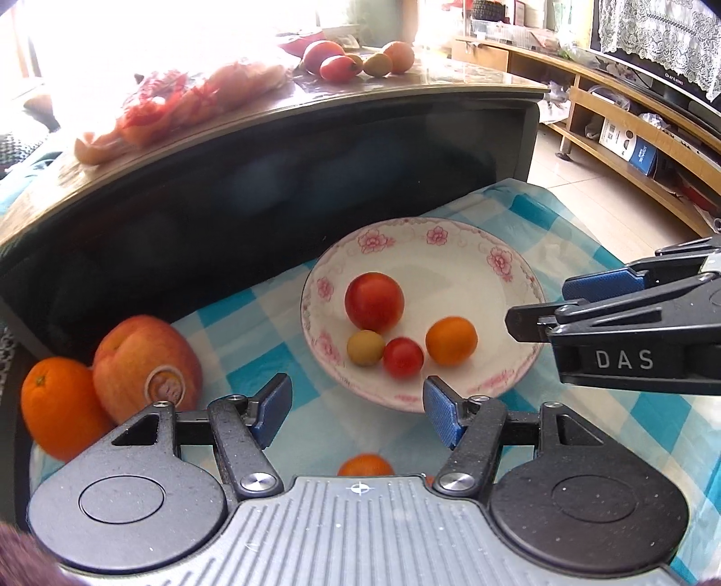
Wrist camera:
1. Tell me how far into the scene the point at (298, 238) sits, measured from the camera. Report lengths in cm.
I'd say 29.0 cm.
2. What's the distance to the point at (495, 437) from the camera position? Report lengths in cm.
7.7 cm, roughly.
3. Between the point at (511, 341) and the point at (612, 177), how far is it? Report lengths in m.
Looks like 1.198 m.
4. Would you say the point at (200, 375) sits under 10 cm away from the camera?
no
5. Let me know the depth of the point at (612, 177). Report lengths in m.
0.936 m or so.
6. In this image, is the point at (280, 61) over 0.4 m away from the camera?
no
